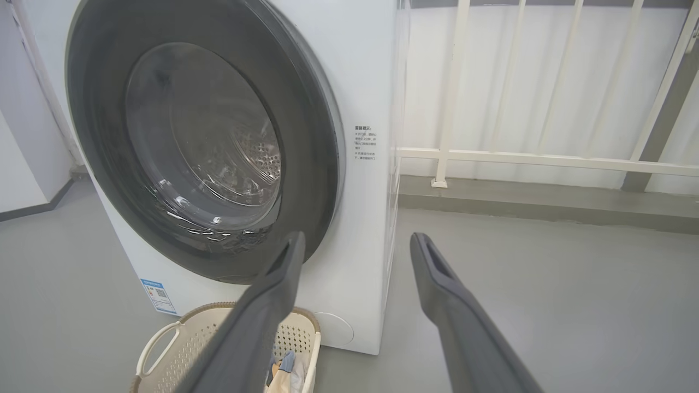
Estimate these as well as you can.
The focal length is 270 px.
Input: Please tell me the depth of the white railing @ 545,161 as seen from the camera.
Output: approx. 108.1 cm
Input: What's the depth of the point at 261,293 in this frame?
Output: approx. 7.6 cm
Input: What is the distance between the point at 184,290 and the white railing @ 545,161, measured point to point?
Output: approx. 132.0 cm
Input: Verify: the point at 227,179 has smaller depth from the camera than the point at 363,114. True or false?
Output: false
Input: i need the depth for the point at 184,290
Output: approx. 60.2 cm
